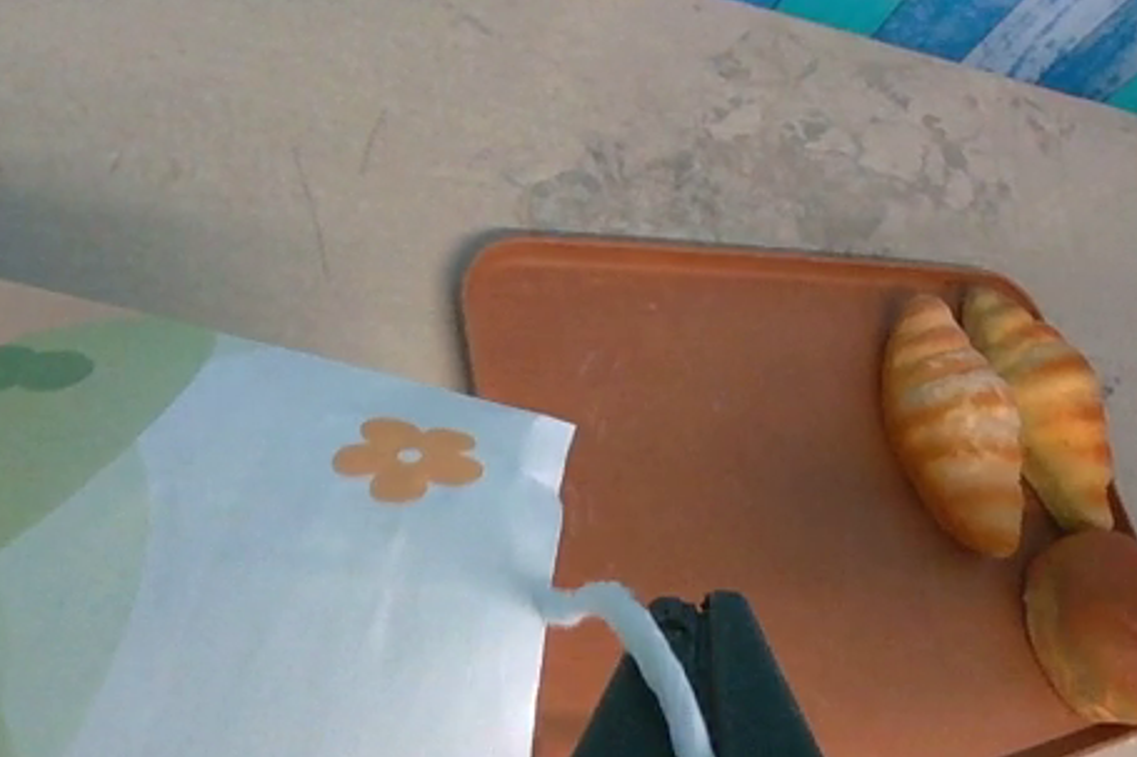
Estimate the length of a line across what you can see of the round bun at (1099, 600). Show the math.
Actual span ≈ 9.1 cm
Edge pixels: (1092, 531), (1113, 722)
Span in pixels = √((1113 - 1092)² + (722 - 531)²) = 192 px
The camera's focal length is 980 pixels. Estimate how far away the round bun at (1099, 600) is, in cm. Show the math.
Distance = focal length × actual span / span in pixels = 980 × 9.1 / 192 = 46.4 cm
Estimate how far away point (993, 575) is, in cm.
49.8
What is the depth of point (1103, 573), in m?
0.481
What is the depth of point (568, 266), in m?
0.456
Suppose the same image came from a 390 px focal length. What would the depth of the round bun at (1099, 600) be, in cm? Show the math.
Distance = focal length × actual span / span in pixels = 390 × 9.1 / 192 = 18.5 cm
